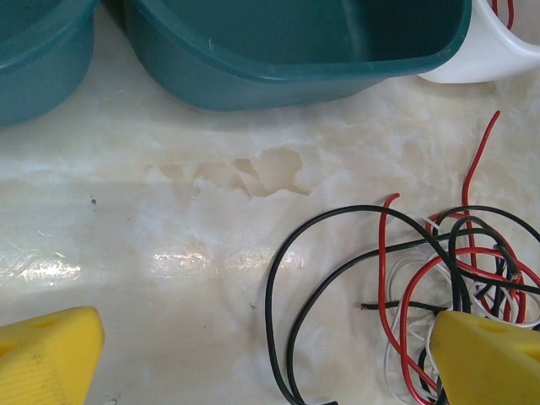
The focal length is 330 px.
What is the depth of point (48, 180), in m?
0.14
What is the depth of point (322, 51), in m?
0.20
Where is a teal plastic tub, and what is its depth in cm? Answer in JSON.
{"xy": [224, 55], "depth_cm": 10.1}
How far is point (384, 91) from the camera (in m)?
0.22
